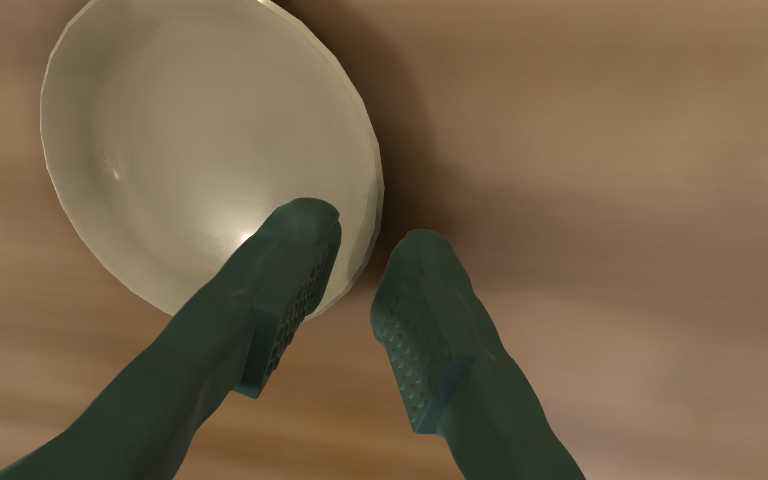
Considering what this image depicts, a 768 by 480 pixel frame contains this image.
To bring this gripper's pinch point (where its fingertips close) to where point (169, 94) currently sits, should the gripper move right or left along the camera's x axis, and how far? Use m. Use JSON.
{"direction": "left", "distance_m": 0.055}

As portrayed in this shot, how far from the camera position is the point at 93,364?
0.217 meters

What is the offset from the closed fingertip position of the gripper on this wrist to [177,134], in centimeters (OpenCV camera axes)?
(-5.4, -3.7, 2.7)

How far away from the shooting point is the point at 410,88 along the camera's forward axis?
145 millimetres

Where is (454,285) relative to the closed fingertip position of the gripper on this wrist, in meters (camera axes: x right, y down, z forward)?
(0.022, 0.004, -0.015)

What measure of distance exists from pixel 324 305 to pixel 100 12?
0.094 meters

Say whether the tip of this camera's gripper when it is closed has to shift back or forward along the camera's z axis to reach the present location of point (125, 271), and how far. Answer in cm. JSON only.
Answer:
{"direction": "forward", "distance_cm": 3.5}

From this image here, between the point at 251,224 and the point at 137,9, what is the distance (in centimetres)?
6.5

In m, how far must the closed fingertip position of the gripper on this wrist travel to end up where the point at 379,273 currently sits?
0.036

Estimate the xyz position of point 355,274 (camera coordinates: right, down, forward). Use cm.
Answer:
(-0.8, 0.9, 15.0)

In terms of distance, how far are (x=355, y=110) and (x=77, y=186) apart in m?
0.092

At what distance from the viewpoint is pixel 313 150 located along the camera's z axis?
0.509 feet

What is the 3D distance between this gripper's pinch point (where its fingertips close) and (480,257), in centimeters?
4.3

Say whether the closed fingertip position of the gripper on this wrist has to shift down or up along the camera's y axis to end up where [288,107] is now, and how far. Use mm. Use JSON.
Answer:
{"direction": "up", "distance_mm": 43}

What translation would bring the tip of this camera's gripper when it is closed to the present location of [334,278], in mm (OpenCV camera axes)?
(-7, 5, 23)

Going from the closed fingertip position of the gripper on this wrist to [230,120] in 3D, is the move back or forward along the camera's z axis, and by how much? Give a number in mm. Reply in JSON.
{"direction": "forward", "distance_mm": 22}

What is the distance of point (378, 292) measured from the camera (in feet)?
0.434

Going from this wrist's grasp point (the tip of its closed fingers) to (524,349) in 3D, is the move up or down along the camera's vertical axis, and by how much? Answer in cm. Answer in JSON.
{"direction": "down", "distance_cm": 2.7}

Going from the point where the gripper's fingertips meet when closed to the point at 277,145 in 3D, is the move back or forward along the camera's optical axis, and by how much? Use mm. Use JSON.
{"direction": "forward", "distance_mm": 22}

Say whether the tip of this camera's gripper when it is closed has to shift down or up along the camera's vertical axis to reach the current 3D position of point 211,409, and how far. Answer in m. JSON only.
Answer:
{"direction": "down", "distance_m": 0.022}
